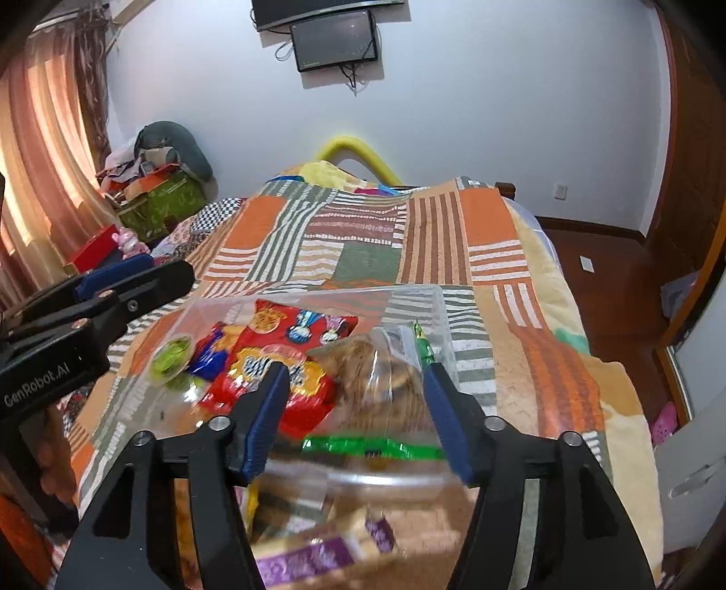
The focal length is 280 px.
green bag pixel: (164, 200)
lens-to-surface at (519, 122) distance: 105.5 centimetres.
